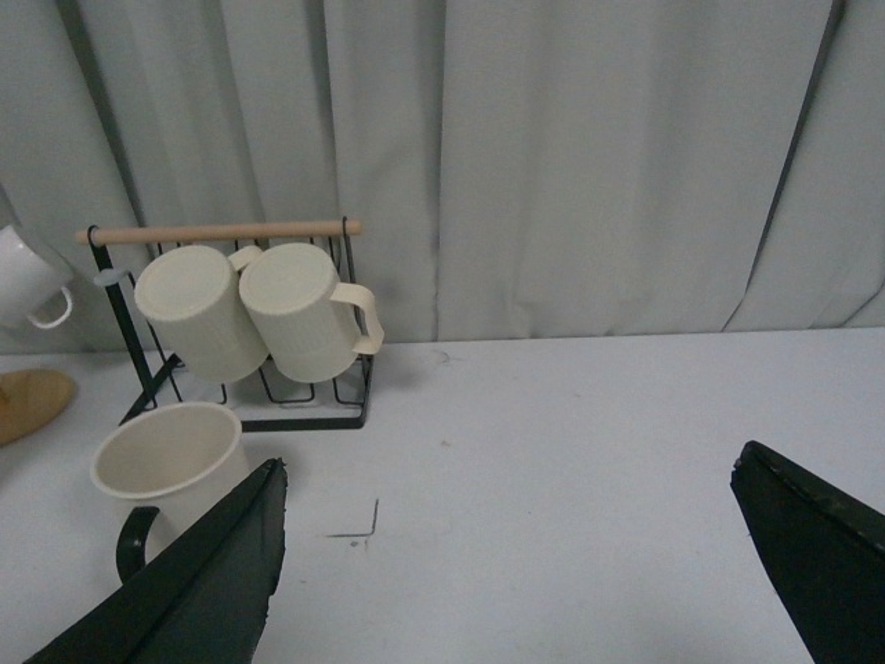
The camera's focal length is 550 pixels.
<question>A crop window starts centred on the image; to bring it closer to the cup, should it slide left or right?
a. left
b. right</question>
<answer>a.</answer>
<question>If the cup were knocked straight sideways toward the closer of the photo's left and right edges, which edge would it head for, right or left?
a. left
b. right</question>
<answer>a.</answer>
